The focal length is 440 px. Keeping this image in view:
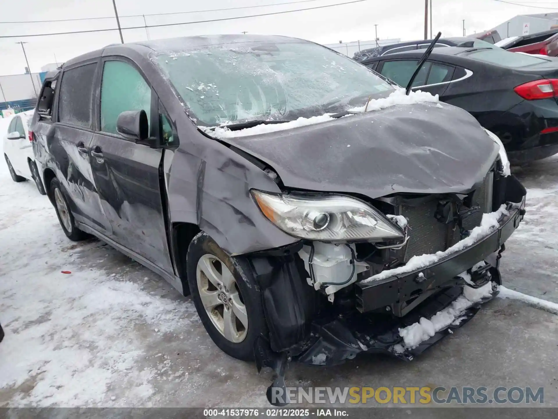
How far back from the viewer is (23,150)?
8086 mm

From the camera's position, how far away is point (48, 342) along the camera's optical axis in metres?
3.09

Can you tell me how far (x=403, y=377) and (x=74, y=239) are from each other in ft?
13.4

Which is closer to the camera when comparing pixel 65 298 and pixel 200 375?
pixel 200 375

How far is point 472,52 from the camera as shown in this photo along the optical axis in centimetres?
529

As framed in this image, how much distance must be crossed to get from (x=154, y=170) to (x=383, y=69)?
14.0 feet

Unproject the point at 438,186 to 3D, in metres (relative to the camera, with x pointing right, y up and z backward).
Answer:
(0.76, 0.11, -2.11)

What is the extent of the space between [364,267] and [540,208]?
3149mm

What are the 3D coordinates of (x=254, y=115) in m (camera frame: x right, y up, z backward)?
(-0.15, 0.56, -2.62)

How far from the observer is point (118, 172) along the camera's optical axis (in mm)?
3197

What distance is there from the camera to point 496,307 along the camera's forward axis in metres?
2.83

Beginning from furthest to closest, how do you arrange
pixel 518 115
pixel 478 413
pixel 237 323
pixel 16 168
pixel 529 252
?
pixel 16 168 > pixel 518 115 > pixel 529 252 > pixel 237 323 > pixel 478 413

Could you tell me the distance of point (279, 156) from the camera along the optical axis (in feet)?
6.95

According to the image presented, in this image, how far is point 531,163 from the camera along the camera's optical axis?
5.90m

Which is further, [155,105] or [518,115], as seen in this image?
[518,115]

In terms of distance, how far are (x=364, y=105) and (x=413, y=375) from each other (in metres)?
1.64

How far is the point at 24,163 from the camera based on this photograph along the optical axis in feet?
27.2

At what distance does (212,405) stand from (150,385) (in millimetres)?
442

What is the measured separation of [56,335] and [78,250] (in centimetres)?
183

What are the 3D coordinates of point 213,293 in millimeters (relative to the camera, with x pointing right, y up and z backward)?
(-380, -488, -2562)

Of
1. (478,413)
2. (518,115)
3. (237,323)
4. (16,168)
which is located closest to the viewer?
(478,413)

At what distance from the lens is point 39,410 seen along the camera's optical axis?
96.1 inches

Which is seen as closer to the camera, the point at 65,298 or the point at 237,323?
the point at 237,323
